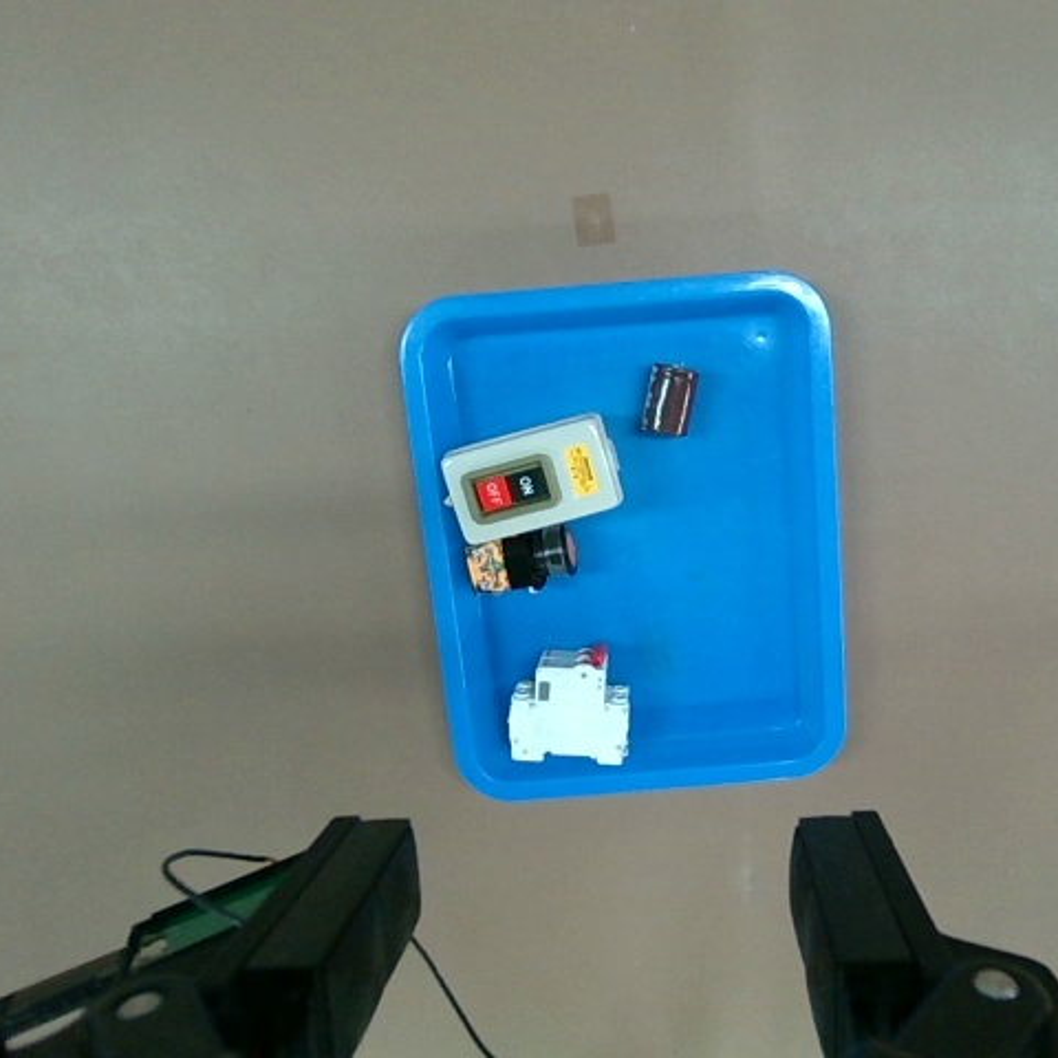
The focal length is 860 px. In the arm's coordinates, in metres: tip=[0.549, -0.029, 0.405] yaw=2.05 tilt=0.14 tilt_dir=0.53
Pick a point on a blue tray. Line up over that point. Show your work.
Blue tray: pixel (708, 585)
Spot straight below the gripper: (638, 493)
Gap right in the picture ≈ 0.046 m
Gap up in the picture ≈ -0.063 m
Picture right, in the arm's axes = (cos(yaw), sin(yaw)) = (cos(2.05), sin(2.05)) = (-0.461, 0.887)
Picture up, in the arm's axes = (-sin(yaw), cos(yaw)) = (-0.887, -0.461)
Move = gap right × picture right + gap up × picture up = 0.046 × (-0.461, 0.887) + (-0.063) × (-0.887, -0.461) = (0.035, 0.070) m
Target = tip + move = (0.549, -0.029) + (0.035, 0.070) = (0.584, 0.041) m
Distance to move = √(0.035² + 0.070²) = 0.078 m
Lined up before moving (within 0.02 m)? 0.078 ≥ 0.02, so no
